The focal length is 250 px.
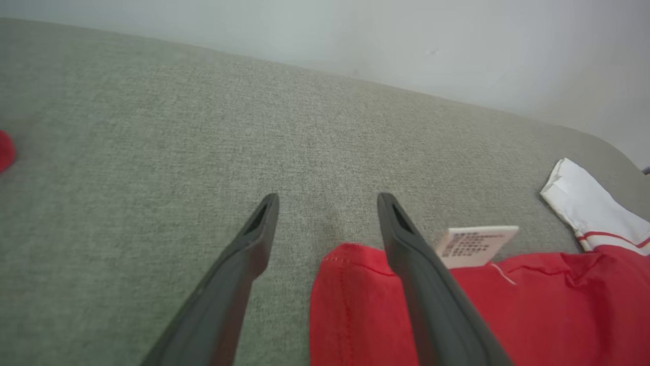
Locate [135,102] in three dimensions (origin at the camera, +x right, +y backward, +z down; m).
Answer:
(-0.109, -0.142, -0.042)

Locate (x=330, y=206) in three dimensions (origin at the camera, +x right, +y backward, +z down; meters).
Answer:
(0.004, -0.137, 0.017)

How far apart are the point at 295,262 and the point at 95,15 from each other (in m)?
0.38

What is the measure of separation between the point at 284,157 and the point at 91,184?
0.09 meters

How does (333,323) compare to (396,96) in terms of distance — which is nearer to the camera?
(333,323)

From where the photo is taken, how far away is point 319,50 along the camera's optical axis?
362 mm

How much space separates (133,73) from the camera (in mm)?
159

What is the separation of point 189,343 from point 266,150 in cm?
10.8

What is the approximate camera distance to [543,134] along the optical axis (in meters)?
0.33

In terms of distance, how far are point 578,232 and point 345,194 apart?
207 mm

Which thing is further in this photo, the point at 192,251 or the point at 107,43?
the point at 107,43

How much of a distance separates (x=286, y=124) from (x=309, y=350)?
12.7 centimetres

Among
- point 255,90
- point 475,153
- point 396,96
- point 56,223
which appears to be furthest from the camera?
point 396,96

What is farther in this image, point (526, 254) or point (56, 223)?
point (526, 254)

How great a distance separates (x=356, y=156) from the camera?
16.8 centimetres

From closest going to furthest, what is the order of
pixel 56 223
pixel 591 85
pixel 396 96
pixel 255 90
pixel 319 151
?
pixel 56 223 → pixel 319 151 → pixel 255 90 → pixel 396 96 → pixel 591 85

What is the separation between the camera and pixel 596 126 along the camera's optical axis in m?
0.62

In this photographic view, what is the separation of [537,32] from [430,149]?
38.9 centimetres

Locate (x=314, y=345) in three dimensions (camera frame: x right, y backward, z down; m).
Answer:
(-0.003, -0.095, 0.067)

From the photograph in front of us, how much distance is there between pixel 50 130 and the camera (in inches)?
4.55

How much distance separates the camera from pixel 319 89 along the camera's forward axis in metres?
0.21

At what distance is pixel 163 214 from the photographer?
108 millimetres

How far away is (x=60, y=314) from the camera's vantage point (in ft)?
0.26
